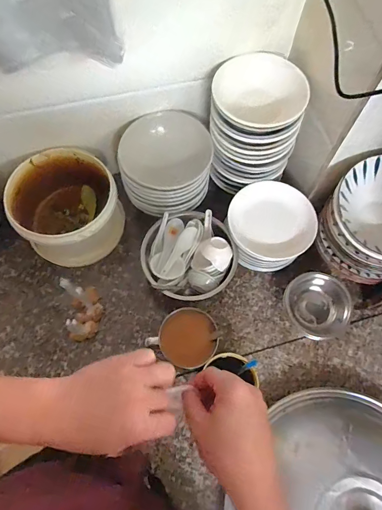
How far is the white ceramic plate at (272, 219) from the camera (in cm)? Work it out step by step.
Opposite edges: (227, 219), (317, 219)
True size ≈ 18.3 cm
Size in pixels = 317 − 227 = 90 px
Focal length ≈ 340 px
Distance = focal length × true size / size in pixels = 340 × 18.3 / 90 = 69.1 cm
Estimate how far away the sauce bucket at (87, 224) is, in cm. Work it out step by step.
Opposite edges: (3, 207), (123, 207)
True size ≈ 25.4 cm
Size in pixels = 123 − 3 = 120 px
Distance = focal length × true size / size in pixels = 340 × 25.4 / 120 = 72.0 cm
